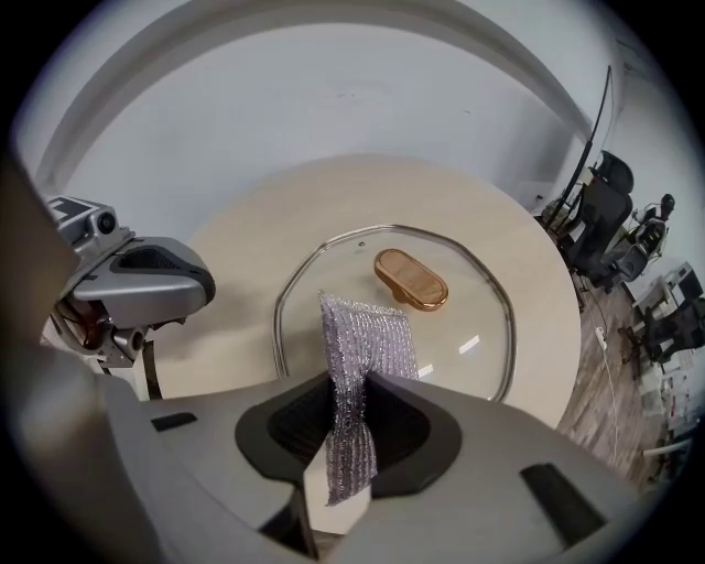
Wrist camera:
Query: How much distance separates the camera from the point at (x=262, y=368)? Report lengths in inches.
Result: 6.7
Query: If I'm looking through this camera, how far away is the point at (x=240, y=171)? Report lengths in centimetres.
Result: 55.5
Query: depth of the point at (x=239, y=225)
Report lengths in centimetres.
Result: 37.0
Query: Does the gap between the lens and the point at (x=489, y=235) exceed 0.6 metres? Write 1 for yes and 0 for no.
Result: 0
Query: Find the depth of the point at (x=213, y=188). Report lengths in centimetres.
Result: 55.2
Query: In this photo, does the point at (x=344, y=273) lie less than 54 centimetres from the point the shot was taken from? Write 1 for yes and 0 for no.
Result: 1
